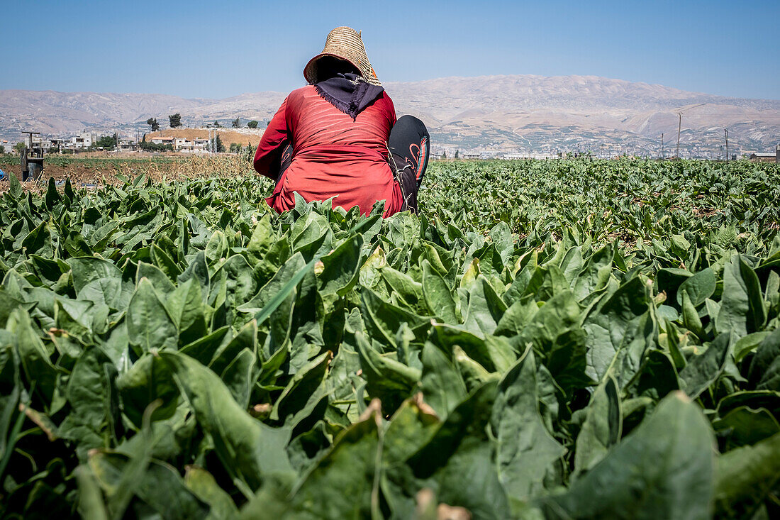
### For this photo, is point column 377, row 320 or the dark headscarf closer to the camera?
Point column 377, row 320.

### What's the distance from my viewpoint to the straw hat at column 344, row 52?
2.78 metres.

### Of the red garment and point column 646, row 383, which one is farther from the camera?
The red garment.

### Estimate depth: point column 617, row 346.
1.16 metres.

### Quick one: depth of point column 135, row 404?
1.06 metres.

